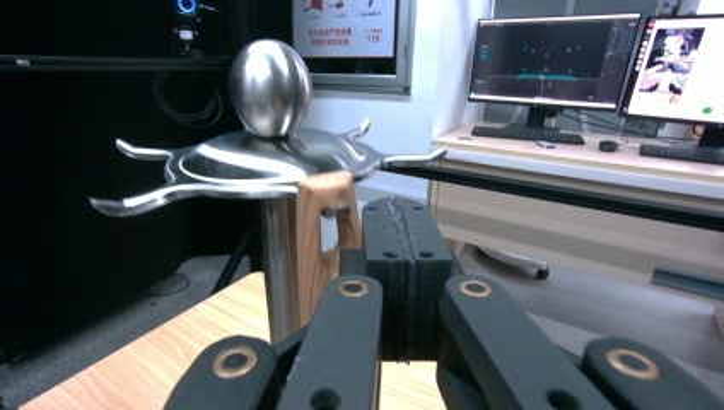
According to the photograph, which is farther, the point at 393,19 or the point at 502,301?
the point at 393,19

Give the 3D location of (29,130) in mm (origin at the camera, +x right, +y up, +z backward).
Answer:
(-1029, 230, -1145)

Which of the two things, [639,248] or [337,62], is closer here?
[639,248]

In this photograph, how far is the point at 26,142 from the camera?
114.4 cm

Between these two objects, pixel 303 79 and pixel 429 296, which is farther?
pixel 303 79

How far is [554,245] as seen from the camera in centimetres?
137.4

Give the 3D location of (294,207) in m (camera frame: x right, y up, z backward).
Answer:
(-0.028, -0.001, -0.156)

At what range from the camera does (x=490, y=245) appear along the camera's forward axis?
1513 millimetres

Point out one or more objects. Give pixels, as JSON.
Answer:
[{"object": "handle", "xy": [320, 231]}]

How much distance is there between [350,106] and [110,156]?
966 mm

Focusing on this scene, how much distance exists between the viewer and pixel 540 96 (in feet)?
5.203

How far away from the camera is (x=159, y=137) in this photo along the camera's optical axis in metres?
1.502

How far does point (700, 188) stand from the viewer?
1041 millimetres

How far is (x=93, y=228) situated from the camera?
1383 millimetres

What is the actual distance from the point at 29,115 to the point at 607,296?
7.763ft

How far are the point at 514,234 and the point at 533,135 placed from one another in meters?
0.420

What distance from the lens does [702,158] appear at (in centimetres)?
122.5

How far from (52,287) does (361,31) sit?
4.910ft
